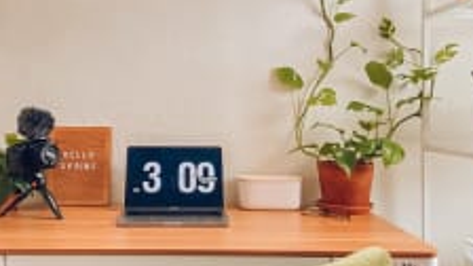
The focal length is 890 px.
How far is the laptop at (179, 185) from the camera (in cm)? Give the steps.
Edge pixels: (124, 185), (224, 185)
Actual size ≈ 28.9 cm
Apparent size = 224 - 124 = 100 px
Depth = focal length × actual size / apparent size = 890 × 28.9 / 100 = 257.2 cm
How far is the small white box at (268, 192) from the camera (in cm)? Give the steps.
Edge pixels: (236, 192), (302, 192)
Actual size ≈ 19.6 cm
Apparent size = 302 - 236 = 66 px
Depth = focal length × actual size / apparent size = 890 × 19.6 / 66 = 264.3 cm
